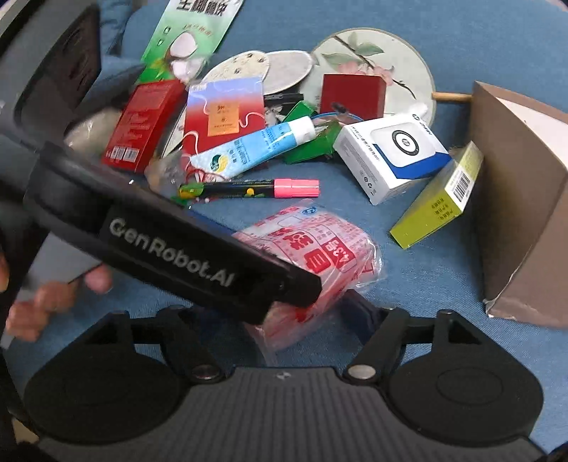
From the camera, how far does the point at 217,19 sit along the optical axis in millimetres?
340

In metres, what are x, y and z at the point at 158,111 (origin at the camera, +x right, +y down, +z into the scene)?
(-0.163, -0.157, 0.282)

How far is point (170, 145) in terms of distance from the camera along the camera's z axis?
31.5 centimetres

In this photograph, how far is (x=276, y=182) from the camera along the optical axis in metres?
0.24

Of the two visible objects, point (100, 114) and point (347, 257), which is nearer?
point (347, 257)

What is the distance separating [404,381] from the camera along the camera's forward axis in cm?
5.0

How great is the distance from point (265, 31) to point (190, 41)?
148 mm

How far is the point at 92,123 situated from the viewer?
0.30 m

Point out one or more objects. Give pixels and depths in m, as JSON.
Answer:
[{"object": "pack", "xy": [319, 259], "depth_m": 0.148}]

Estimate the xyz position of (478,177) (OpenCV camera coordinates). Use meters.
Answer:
(0.197, -0.058, 0.215)

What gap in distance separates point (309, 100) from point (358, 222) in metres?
0.23

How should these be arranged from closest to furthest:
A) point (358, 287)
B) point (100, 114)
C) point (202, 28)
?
point (358, 287) → point (100, 114) → point (202, 28)

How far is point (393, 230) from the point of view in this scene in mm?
199

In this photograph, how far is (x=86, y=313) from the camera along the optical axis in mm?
146

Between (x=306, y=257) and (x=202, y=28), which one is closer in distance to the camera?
(x=306, y=257)

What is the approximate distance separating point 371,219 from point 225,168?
0.15m

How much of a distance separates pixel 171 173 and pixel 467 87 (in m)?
0.40

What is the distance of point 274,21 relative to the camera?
316 mm
